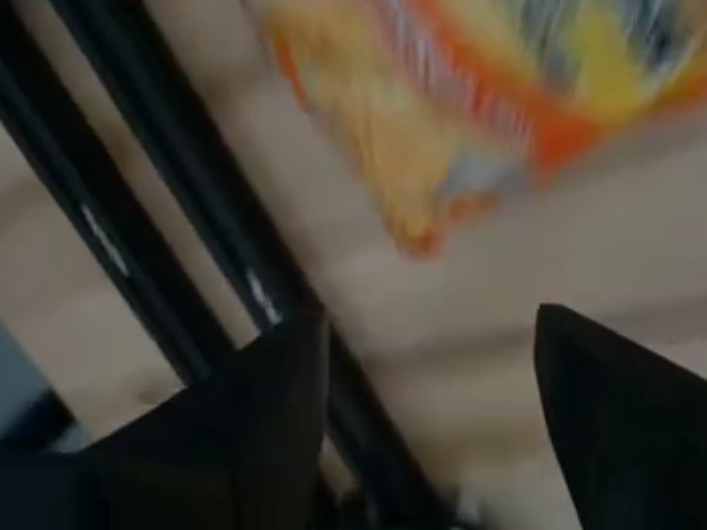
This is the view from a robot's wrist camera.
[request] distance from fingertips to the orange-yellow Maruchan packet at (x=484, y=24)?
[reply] Right now, the orange-yellow Maruchan packet at (x=484, y=24) is 8.3 cm from the gripper tips.
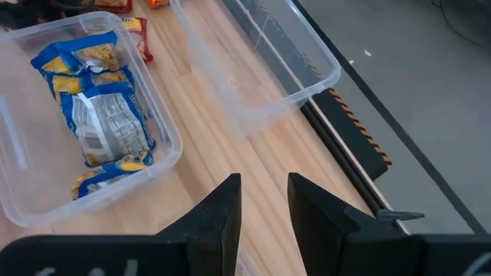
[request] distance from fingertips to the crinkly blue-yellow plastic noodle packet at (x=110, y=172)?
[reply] Right now, the crinkly blue-yellow plastic noodle packet at (x=110, y=172) is 27.6 cm from the gripper tips.
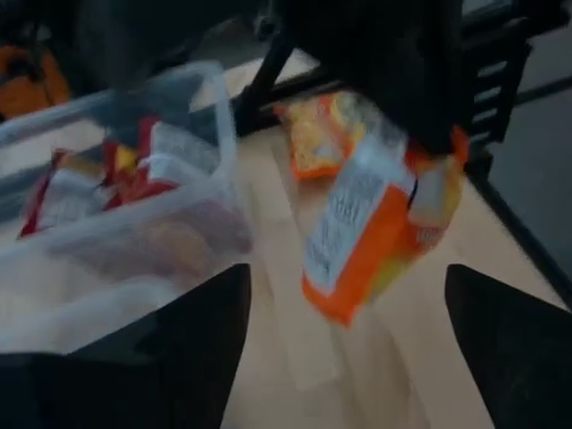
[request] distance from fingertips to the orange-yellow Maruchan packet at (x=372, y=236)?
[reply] Right now, the orange-yellow Maruchan packet at (x=372, y=236) is 6.0 cm from the gripper tips.
